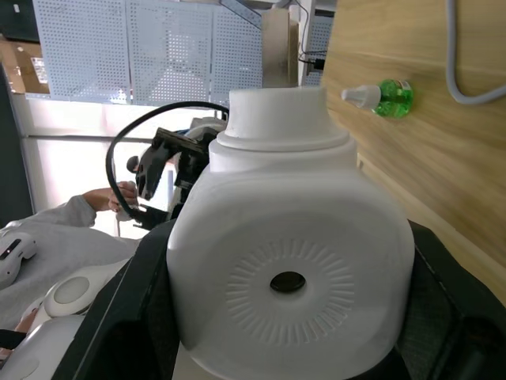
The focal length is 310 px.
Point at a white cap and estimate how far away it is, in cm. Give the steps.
Position in the image: (366, 96)
Endpoints: (341, 97), (380, 97)
Apparent size = 380 - 341 = 39 px
Real size ≈ 4.7 cm
Depth = focal length · real size / apparent size = 310 · 4.7 / 39 = 37.4 cm
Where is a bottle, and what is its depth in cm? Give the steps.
Position in the image: (389, 99)
Endpoints: (341, 94), (411, 99)
Apparent size = √((411 - 341)² + (99 - 94)²) = 70 px
Real size ≈ 7.8 cm
Depth = focal length · real size / apparent size = 310 · 7.8 / 70 = 34.5 cm
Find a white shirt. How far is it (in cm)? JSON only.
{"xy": [66, 222], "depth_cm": 93.2}
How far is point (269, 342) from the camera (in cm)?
7.6
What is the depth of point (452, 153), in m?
0.286
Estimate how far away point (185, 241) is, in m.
0.066
